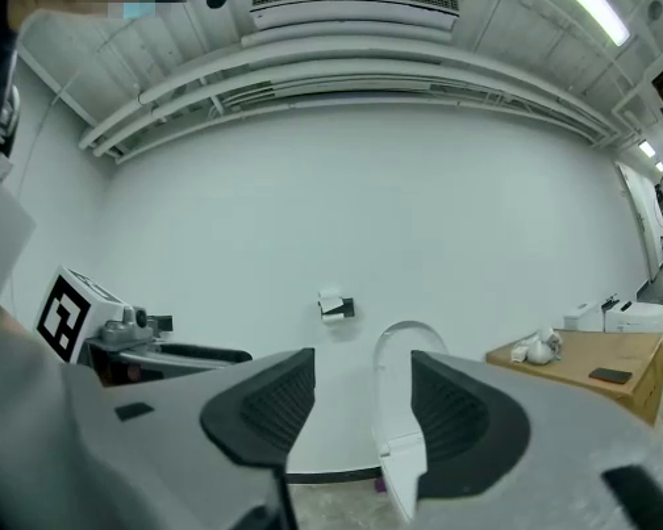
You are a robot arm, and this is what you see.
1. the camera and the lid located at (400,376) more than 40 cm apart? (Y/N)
Y
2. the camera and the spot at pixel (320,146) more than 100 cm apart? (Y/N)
Y
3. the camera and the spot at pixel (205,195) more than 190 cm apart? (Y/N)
N
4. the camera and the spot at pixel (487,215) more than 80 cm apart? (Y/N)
Y
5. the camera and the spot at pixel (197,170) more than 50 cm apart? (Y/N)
Y
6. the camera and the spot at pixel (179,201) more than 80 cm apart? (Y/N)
Y
